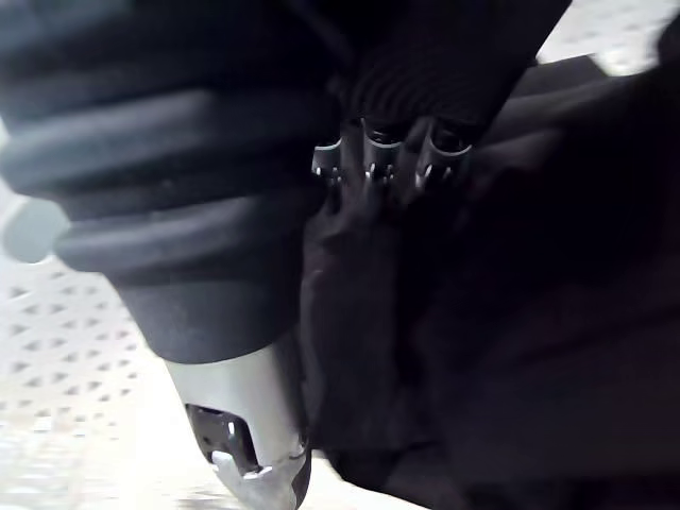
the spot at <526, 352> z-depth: 4.8 inches.
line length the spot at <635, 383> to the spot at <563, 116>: 4.7 inches.
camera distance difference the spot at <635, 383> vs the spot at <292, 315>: 1.7 inches.
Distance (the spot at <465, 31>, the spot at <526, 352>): 4.4 inches.
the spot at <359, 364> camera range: 5.2 inches.
